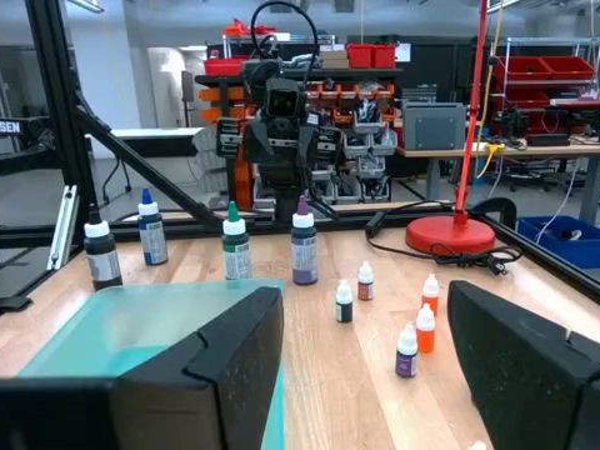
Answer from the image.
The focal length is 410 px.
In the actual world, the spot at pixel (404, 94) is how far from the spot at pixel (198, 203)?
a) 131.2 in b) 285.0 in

a) 131.2 in

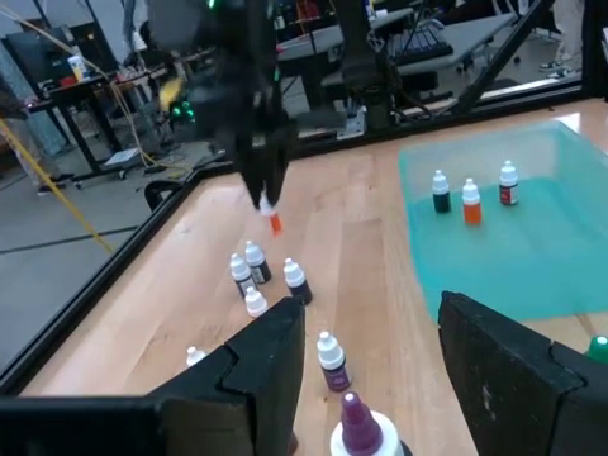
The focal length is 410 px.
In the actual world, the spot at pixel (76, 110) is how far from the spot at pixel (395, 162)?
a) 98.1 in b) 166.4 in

b) 166.4 in

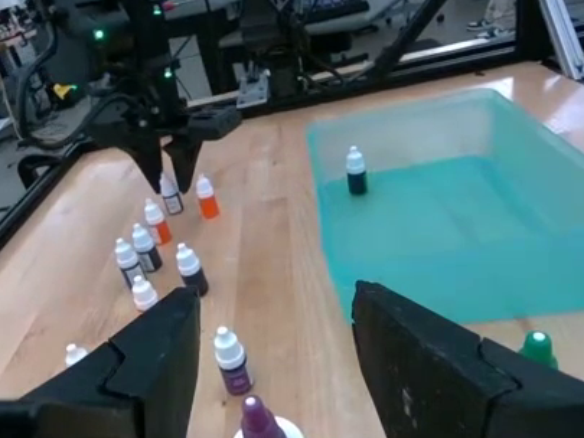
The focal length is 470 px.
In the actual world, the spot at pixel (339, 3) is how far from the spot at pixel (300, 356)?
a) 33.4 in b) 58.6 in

a) 33.4 in

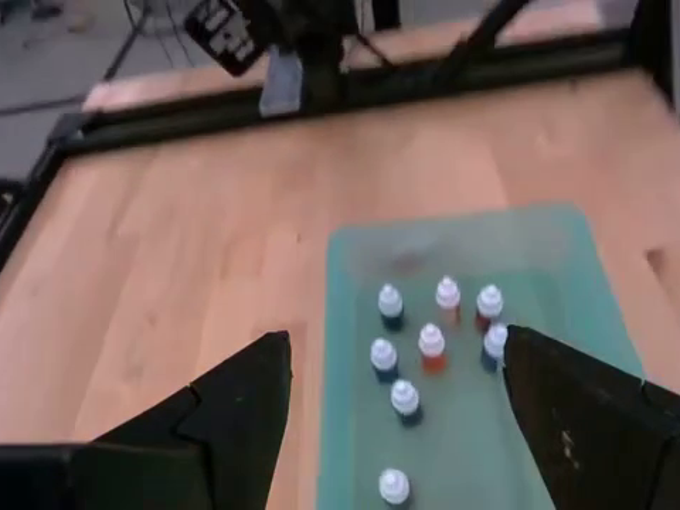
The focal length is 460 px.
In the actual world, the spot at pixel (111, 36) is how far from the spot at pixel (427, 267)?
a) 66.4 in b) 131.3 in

b) 131.3 in

